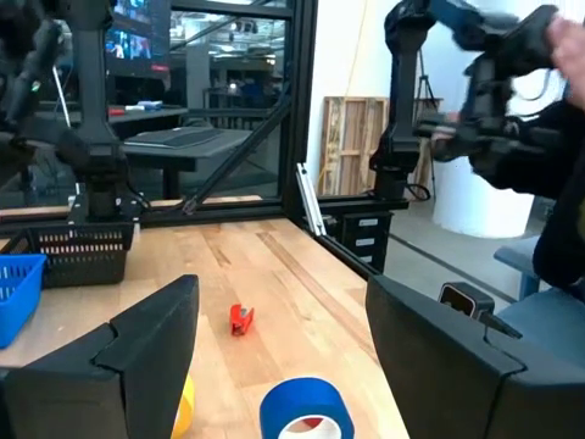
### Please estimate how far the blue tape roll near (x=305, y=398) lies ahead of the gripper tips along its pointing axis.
About 112mm, forward only.

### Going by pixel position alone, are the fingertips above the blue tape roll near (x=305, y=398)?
Yes.

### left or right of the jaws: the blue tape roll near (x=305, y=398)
Should be right.

